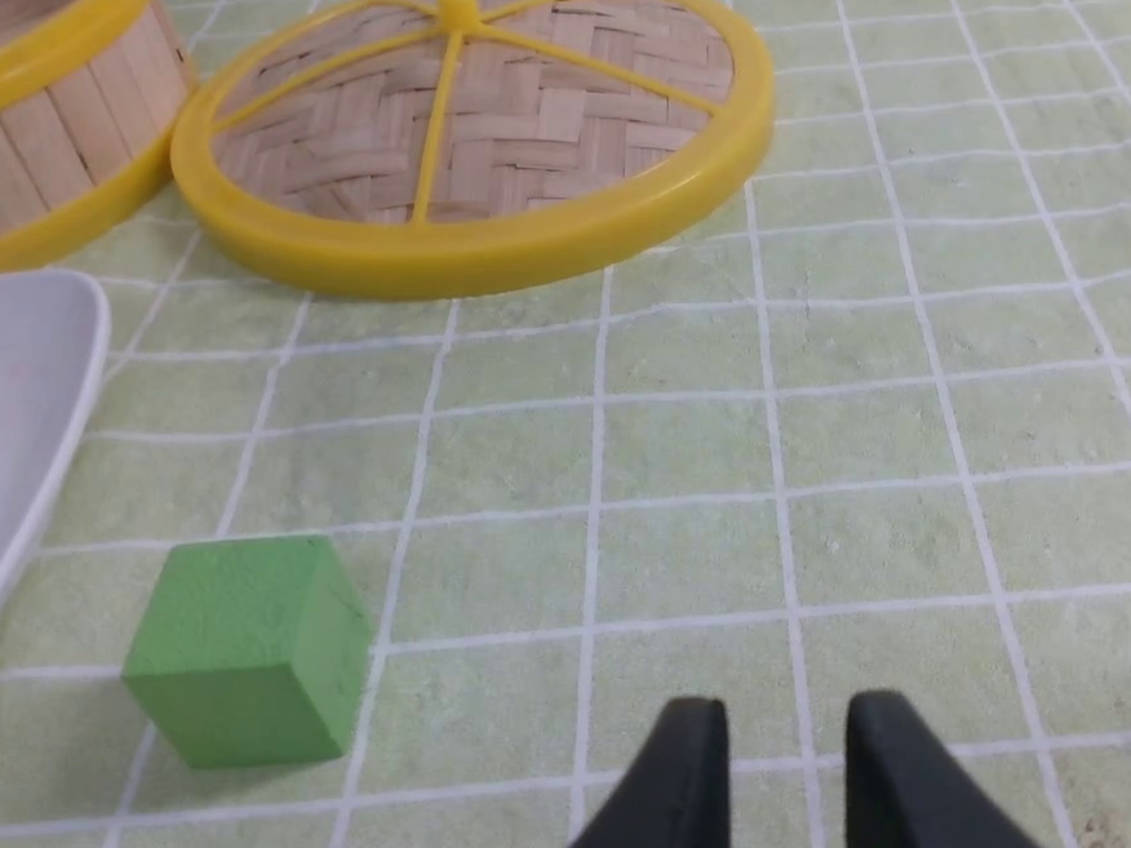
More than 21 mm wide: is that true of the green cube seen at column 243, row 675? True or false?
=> True.
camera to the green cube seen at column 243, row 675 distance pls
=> 232 mm.
